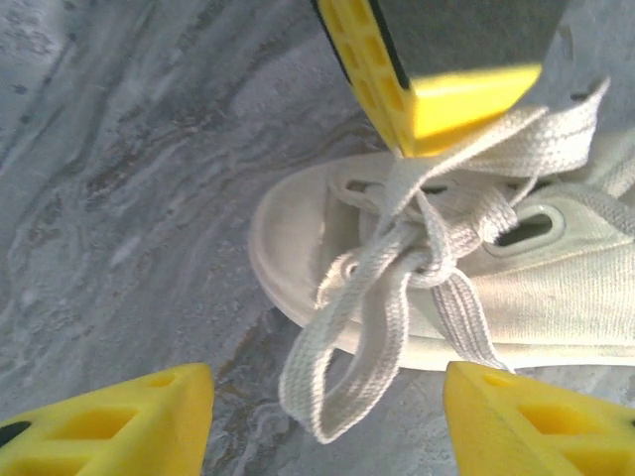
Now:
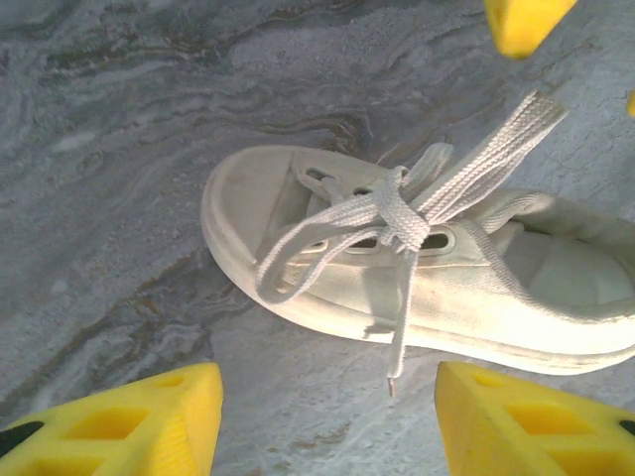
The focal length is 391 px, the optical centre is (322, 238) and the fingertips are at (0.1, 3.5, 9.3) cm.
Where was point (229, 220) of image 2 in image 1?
[279, 267]
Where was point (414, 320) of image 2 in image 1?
[537, 339]
